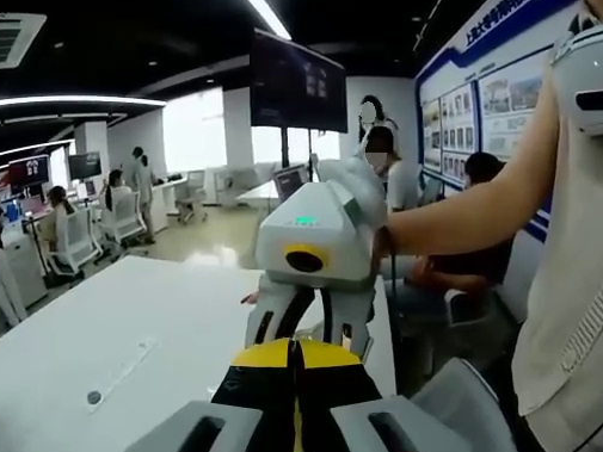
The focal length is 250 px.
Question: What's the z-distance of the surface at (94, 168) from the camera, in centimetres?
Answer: Approximately 266.9 cm

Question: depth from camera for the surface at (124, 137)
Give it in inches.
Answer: Approximately 207.2 in

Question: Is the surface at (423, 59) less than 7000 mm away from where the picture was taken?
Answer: Yes

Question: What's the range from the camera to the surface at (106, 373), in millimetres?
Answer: Approximately 386 mm

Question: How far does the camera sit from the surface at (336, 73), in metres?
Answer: Approximately 1.019 m

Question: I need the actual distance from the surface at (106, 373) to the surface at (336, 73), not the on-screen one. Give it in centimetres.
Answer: Approximately 138.8 cm

